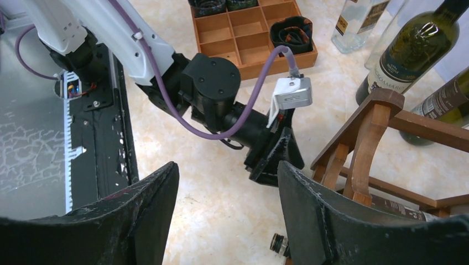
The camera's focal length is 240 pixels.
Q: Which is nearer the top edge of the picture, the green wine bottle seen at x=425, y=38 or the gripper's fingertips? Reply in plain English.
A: The green wine bottle seen at x=425, y=38 is closer to the top edge than the gripper's fingertips.
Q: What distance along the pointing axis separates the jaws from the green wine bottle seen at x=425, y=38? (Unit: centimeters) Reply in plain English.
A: The along-axis distance from the fingertips to the green wine bottle seen at x=425, y=38 works out to 24.6 cm.
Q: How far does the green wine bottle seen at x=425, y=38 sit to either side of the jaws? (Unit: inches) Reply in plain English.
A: Seen from the wrist camera, the green wine bottle seen at x=425, y=38 is offset from the fingertips by 11.1 in right.
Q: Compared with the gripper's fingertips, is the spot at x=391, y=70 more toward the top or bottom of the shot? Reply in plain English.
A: The spot at x=391, y=70 is nearer the top of the shot than the gripper's fingertips.
